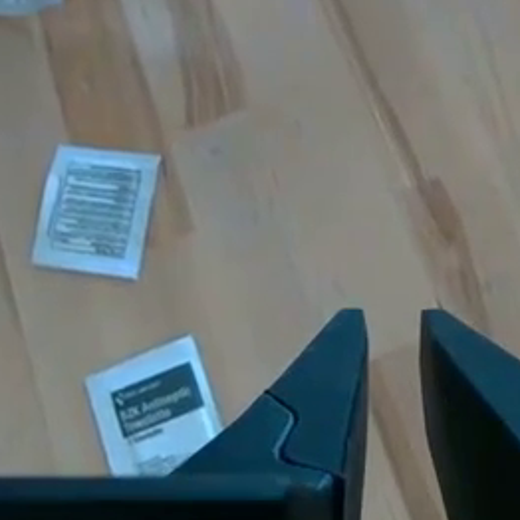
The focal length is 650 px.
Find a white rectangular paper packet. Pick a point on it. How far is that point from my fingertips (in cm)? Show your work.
Where the fingertips would meet: at (405, 344), depth ≈ 10.9 cm
White rectangular paper packet: at (155, 413), depth ≈ 27.0 cm
Forward = object depth − fingertip depth = 27.0 − 10.9 = 16.1 cm
Right of the fingertips ≈ -8.9 cm
Down from the fingertips ≈ 5.7 cm
Total distance = √(forward² + right² + down²) = √(16.1² + (-8.9)² + 5.7²) = 19.3 cm
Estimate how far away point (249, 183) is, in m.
0.292
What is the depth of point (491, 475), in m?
0.074
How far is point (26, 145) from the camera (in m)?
0.302
